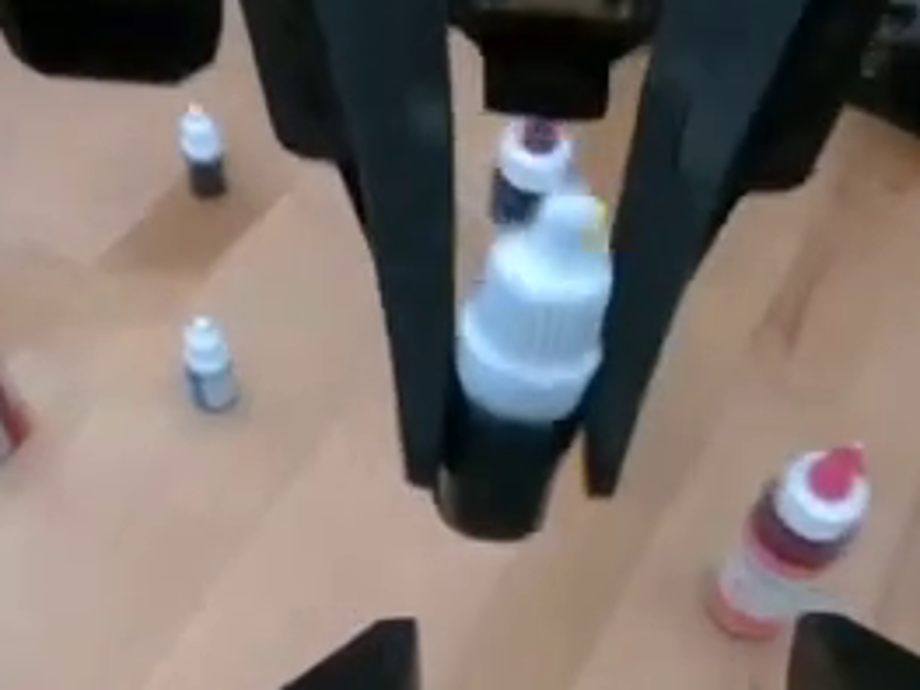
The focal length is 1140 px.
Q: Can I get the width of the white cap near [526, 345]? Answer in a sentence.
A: To fit around the white cap near [526, 345], the fingers should spread 1.5 cm.
